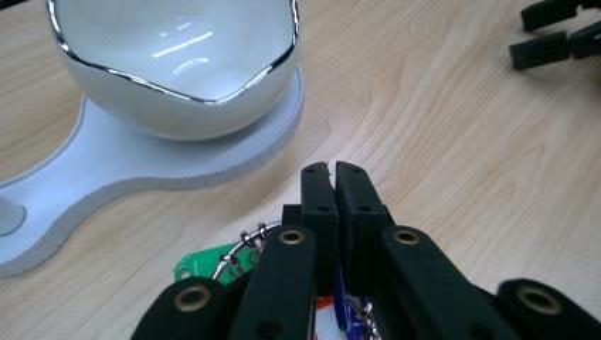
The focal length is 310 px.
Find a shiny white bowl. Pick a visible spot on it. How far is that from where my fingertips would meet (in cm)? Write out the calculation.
Where the fingertips would meet: pixel (326, 190), depth ≈ 11.4 cm
Shiny white bowl: pixel (182, 64), depth ≈ 23.3 cm
Ahead = object depth − fingertip depth = 23.3 − 11.4 = 11.9 cm
Right of the fingertips ≈ -10.0 cm
Down from the fingertips ≈ -8.8 cm
Distance = √(ahead² + right² + down²) = √(11.9² + (-10.0)² + (-8.8)²) = 17.9 cm
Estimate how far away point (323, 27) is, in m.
0.307
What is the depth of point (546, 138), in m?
0.239
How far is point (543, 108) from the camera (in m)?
0.256
